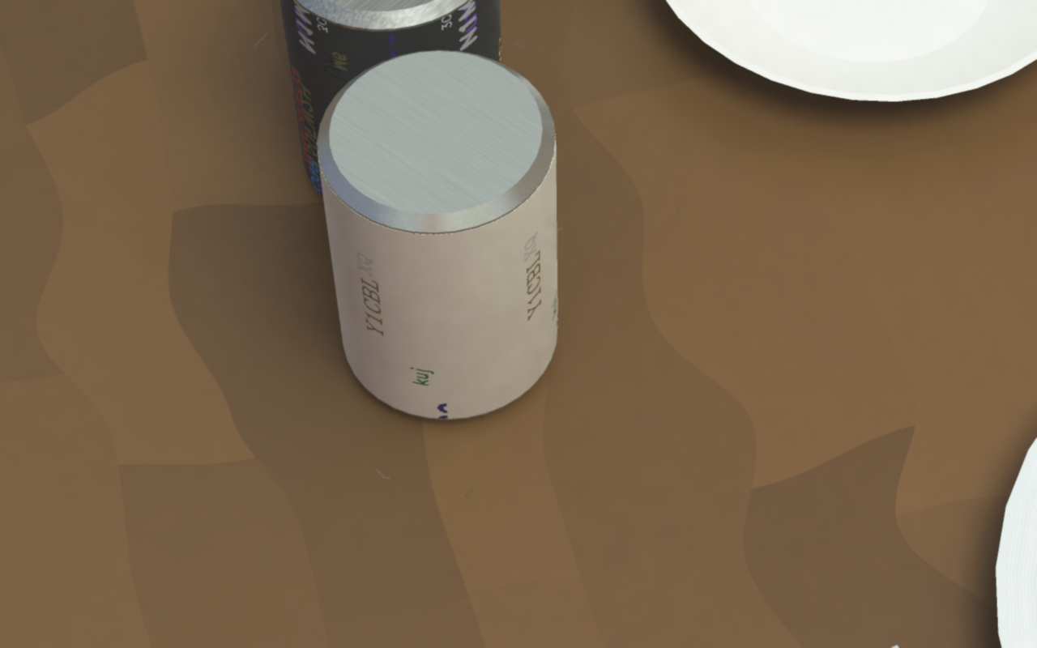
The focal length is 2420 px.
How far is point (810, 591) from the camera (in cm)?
77.5
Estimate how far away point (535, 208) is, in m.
0.745
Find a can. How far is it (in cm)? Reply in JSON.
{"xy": [442, 232], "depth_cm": 72.9}
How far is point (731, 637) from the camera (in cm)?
76.5
